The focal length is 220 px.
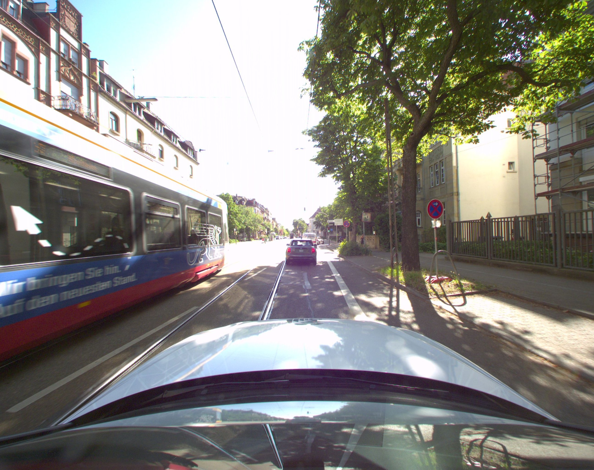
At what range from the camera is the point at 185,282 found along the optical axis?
658 centimetres

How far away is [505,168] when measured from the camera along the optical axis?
780 inches

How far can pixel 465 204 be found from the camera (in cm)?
1964

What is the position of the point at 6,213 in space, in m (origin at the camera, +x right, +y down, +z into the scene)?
(-3.26, -0.22, 2.46)

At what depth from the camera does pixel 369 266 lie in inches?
453

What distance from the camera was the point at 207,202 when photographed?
8.07 metres

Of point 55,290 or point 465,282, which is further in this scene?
point 465,282

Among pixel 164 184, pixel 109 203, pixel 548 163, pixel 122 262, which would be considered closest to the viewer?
pixel 122 262

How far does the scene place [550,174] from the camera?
1225 cm

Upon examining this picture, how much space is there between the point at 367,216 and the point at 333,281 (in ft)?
34.7

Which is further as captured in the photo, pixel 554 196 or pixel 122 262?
pixel 554 196

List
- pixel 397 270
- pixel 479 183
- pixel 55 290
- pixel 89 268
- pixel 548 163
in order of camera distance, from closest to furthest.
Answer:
pixel 55 290
pixel 89 268
pixel 397 270
pixel 548 163
pixel 479 183

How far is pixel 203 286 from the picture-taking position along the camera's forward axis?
707 cm

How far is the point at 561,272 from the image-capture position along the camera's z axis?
272 inches

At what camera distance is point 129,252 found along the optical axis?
412 centimetres

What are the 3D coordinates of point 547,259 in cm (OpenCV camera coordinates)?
(848, 87, 764)

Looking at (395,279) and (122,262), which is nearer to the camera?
(122,262)

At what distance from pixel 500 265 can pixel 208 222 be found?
11655 millimetres

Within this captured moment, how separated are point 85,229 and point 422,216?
26571 millimetres

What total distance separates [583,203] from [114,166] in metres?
18.7

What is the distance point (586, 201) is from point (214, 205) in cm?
1772

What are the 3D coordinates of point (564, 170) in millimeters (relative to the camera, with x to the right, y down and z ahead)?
(13815, -3281, 11681)

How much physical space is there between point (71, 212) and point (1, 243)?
31.3 inches
